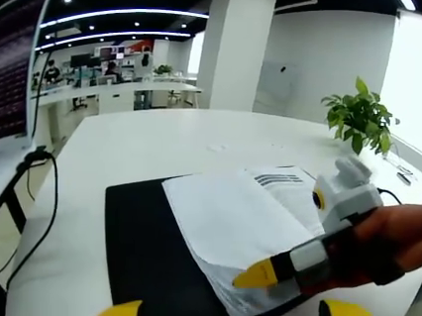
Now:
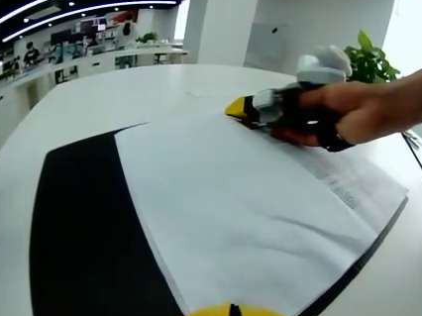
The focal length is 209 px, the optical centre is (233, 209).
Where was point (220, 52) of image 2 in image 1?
[231, 92]
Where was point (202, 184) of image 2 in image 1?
[225, 226]
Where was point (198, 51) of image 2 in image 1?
[211, 91]
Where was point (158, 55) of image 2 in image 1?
[172, 91]
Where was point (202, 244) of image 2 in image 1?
[226, 261]
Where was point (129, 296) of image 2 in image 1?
[184, 288]
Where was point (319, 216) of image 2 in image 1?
hidden
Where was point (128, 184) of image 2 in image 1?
[176, 223]
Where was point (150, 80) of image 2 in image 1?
[174, 128]
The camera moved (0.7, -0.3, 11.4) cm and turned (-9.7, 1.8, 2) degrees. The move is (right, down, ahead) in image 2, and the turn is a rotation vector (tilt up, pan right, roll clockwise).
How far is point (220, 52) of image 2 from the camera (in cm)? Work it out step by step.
In image 1: (231, 92)
Lens distortion: too large to triangulate
Estimated depth ≈ 223.8 cm
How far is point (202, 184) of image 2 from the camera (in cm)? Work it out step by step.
In image 1: (225, 226)
Lens distortion: small
With the camera's turn undone = (225, 226) rotated by (9.7, -1.8, -2) degrees = (218, 191)
Disparity in x = 218 − 202 = 16 px
Pixels from centre = 218 − 233 = -15 px
Depth = (focal length × move right − pixels from centre × move ahead) ÷ disparity = (209 × 0.7 − (-15) × 11.4) ÷ 16 = (146.3 − (-171)) ÷ 16 = 317.3 ÷ 16 = 19.8 cm
